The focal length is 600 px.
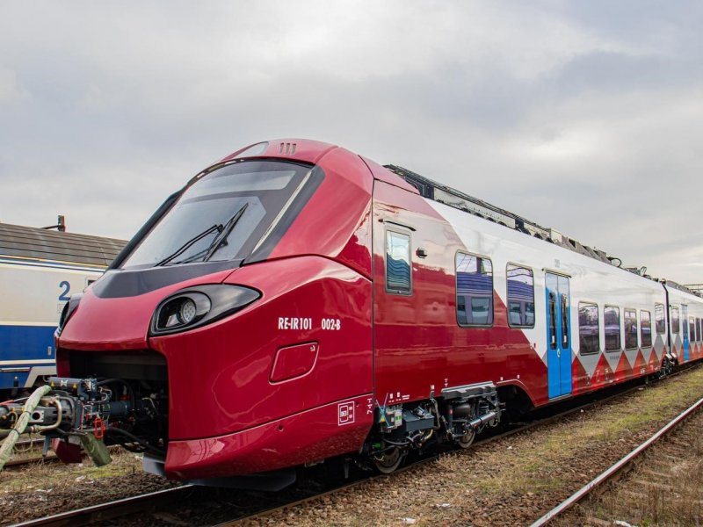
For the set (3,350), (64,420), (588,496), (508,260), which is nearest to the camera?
(64,420)

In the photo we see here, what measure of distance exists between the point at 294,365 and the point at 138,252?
194 cm

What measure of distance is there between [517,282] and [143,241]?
5.06 m

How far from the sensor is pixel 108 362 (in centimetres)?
457

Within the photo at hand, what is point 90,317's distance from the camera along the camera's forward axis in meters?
4.56

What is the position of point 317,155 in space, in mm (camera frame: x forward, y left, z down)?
(5371, 304, -967)

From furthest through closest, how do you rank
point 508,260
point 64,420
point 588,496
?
point 508,260 → point 588,496 → point 64,420

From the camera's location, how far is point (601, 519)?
5070 millimetres

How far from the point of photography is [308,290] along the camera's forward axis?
15.1 feet

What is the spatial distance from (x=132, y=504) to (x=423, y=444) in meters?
3.16

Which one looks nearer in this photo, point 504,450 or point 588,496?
point 588,496

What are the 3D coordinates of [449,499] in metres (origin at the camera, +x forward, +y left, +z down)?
(5.55, -0.91, 2.19)

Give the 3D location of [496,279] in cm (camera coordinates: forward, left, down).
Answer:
(765, -185, 21)

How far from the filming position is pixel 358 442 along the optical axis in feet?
17.0

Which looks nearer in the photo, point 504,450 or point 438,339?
point 438,339

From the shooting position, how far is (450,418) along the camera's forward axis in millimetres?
6727

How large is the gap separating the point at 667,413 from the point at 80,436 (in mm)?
10760

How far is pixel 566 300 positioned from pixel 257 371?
7276 mm

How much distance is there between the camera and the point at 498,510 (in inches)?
205

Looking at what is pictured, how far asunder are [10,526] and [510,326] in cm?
586

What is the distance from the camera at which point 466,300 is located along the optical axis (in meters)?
6.89

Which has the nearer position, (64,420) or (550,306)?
(64,420)

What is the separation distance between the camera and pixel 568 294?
10195mm
